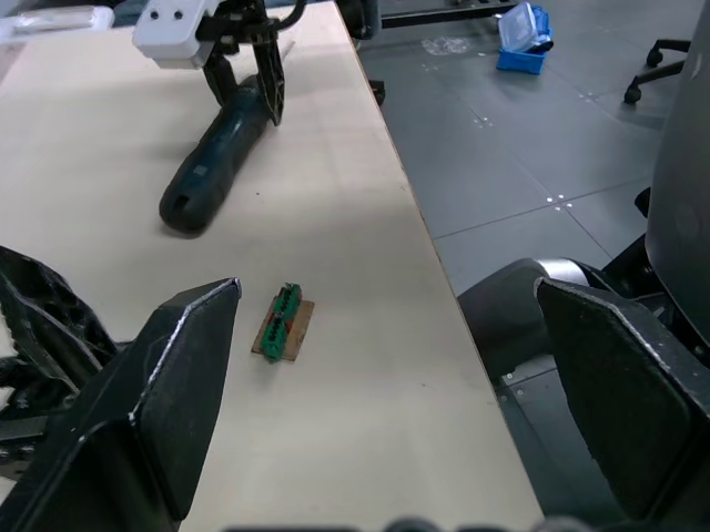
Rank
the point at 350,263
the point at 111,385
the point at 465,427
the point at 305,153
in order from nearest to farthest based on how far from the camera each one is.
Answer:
1. the point at 111,385
2. the point at 465,427
3. the point at 350,263
4. the point at 305,153

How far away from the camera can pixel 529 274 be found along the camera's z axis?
1.328 feet

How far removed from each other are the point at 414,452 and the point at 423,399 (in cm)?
2.8

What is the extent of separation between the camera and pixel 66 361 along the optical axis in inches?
6.14

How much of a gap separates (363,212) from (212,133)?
12.9 cm

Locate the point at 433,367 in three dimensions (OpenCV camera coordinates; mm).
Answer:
(43, 56, 242)

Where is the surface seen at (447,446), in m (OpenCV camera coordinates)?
(0.046, 0.089, 0.216)

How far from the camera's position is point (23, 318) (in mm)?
136

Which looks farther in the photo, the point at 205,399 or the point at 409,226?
the point at 409,226

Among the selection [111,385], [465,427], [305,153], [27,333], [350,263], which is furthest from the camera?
[305,153]

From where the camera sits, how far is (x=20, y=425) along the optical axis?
0.547 ft

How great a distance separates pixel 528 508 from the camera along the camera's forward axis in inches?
7.76

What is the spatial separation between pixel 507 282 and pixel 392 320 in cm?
19.6

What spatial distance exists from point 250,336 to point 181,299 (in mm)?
189

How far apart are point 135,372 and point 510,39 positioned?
1.909 metres

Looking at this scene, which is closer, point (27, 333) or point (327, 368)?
point (27, 333)

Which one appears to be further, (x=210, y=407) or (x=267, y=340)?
(x=267, y=340)

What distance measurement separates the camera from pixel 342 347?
25.4 cm

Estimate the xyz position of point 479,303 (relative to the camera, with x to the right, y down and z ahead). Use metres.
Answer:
(0.125, 0.038, 0.437)

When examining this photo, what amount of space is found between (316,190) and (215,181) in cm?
7.4

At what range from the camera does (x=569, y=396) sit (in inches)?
3.47

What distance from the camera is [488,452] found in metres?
0.213

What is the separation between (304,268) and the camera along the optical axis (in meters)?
0.293
